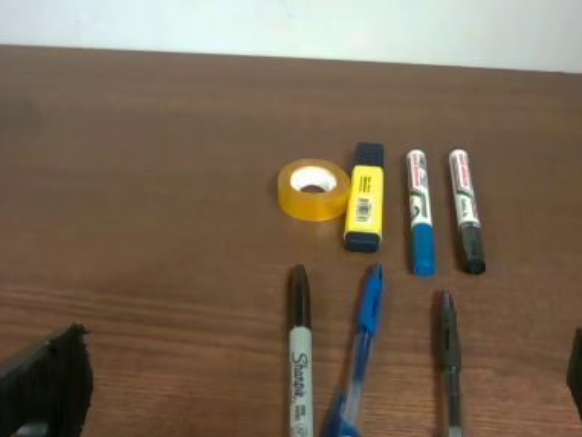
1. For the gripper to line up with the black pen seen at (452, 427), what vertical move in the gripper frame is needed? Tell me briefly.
14.5 centimetres down relative to the gripper axis.
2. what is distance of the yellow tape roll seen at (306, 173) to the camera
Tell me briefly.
Estimated at 39.1 centimetres.
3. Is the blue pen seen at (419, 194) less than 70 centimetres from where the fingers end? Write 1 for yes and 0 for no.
1
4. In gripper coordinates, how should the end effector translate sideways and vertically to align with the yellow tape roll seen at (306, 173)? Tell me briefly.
It's 2.4 centimetres left and 9.3 centimetres down.
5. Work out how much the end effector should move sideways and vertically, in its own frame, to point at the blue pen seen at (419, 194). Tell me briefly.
Go 6.2 centimetres right and 10.2 centimetres down.
